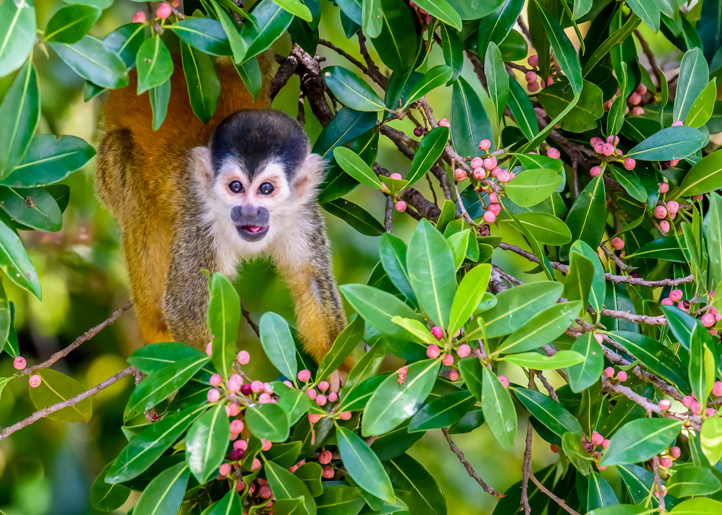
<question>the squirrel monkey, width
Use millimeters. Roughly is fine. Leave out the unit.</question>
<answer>109</answer>
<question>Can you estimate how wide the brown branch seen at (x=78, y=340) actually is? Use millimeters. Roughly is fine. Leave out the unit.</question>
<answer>3</answer>
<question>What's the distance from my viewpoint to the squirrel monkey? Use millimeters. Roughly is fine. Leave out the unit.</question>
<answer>406</answer>
